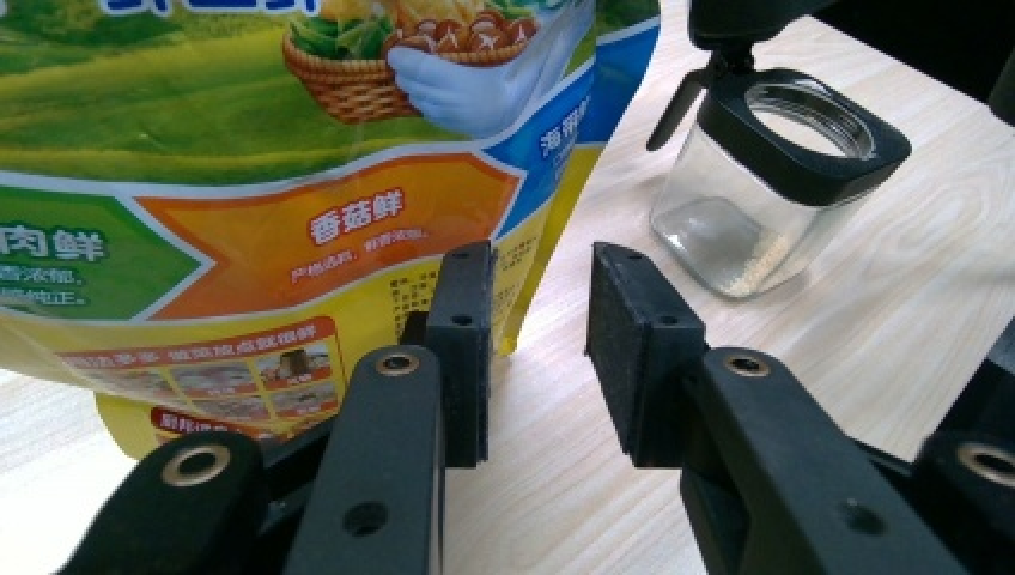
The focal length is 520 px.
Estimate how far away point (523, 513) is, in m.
0.18
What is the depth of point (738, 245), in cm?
24.2
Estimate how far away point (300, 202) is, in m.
0.10
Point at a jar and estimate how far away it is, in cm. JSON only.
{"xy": [767, 190], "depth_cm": 21.8}
